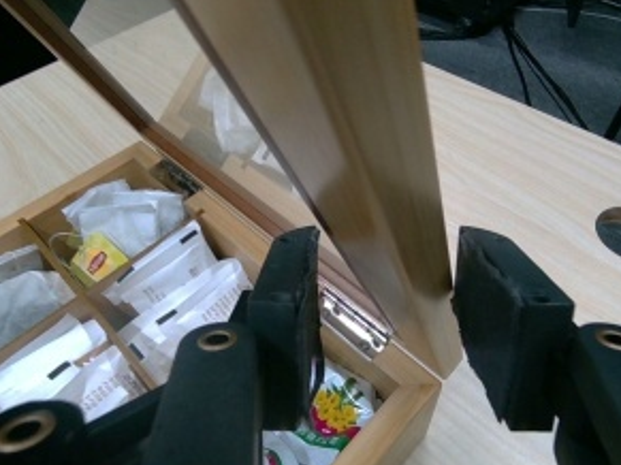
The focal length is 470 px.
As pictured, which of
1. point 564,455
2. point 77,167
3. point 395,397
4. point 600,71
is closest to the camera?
point 564,455

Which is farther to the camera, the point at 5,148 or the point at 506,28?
the point at 506,28

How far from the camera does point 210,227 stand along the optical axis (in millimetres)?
249

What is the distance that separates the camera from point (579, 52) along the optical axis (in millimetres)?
1554

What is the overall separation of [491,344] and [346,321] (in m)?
0.126

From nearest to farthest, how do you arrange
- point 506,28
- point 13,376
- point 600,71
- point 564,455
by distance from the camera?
point 564,455 → point 13,376 → point 600,71 → point 506,28

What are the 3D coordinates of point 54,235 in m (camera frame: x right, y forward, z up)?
(-0.129, 0.246, -0.002)

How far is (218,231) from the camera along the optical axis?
9.52 inches

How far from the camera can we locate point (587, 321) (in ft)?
0.877

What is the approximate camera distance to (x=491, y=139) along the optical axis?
37.6cm

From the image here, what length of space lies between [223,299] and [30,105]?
36.0cm

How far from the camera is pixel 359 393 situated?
0.642 feet

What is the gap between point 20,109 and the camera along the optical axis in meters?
0.464

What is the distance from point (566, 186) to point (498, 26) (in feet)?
5.313

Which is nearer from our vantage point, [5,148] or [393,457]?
[393,457]

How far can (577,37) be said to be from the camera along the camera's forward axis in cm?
161.0

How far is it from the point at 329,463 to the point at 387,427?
0.025 meters

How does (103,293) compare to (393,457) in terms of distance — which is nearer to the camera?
(393,457)

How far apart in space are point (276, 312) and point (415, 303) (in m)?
0.036

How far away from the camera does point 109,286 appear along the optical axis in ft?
0.757

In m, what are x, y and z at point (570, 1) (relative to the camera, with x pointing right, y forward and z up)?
(0.852, 1.442, 0.759)

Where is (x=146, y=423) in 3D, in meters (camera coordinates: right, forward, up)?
(-0.022, 0.063, -0.025)

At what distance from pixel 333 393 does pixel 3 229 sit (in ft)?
0.644
